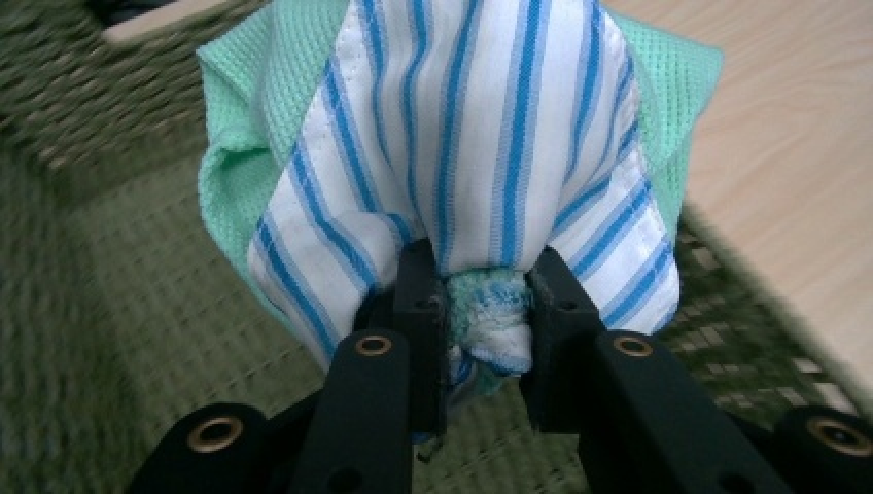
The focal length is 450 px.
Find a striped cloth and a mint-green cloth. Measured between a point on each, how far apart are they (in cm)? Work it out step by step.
Striped cloth: pixel (468, 143), depth ≈ 8.0 cm
Mint-green cloth: pixel (281, 56), depth ≈ 10.0 cm
Offset in the image plane ≈ 4.7 cm
Depth offset = 10.0 − 8.0 = 2.0 cm
Distance = √(offset in the image plane² + depth offset²) = √(4.7² + 2.0²) = 5.1 cm
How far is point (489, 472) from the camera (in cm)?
23.2
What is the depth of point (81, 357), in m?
0.23
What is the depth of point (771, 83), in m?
0.33
